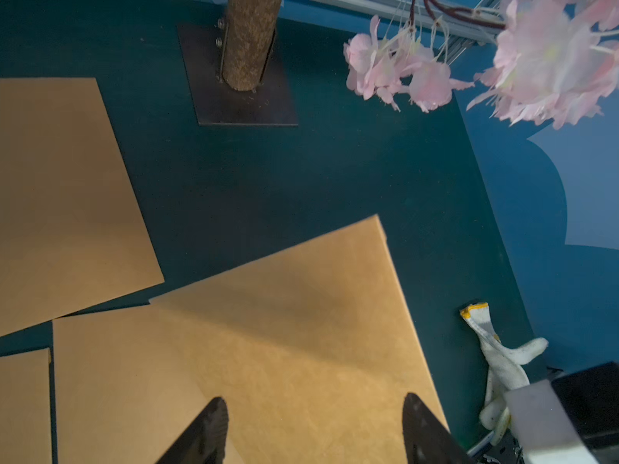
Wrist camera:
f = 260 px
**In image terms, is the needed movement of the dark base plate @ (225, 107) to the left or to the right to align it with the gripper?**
Right

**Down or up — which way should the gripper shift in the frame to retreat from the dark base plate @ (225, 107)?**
Down

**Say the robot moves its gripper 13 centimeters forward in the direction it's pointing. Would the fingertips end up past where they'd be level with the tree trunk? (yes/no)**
No

